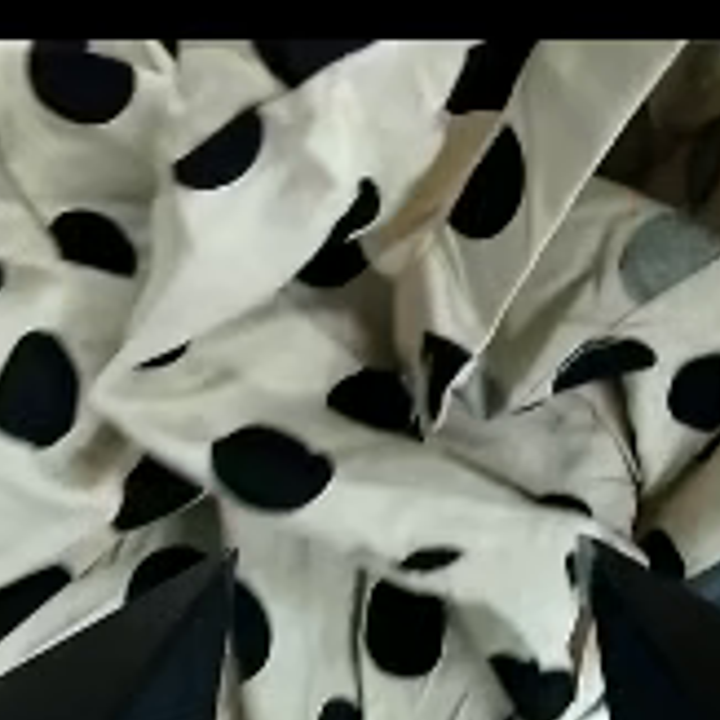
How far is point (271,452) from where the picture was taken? 22.3cm, roughly.
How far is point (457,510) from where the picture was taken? 22.8cm, roughly.
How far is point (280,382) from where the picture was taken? 24.9cm, roughly.
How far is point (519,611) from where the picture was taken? 23.6cm, roughly.
